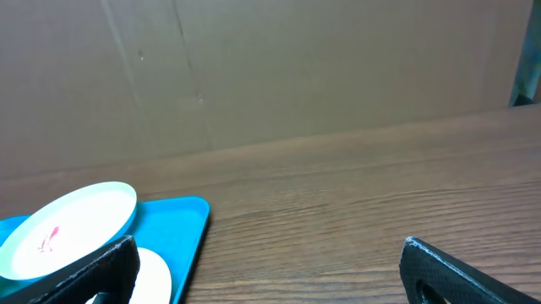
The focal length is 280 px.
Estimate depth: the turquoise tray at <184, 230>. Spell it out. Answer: Forty centimetres
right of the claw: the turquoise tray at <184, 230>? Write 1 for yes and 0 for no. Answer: 0
